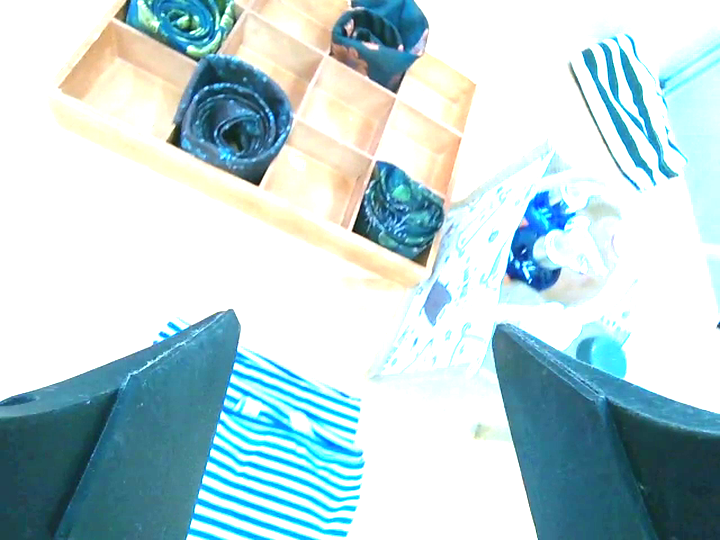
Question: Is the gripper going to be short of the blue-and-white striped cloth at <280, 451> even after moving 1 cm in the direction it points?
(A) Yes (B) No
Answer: (A) Yes

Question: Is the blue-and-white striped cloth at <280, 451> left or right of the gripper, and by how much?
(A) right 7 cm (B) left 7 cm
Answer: (B) left 7 cm

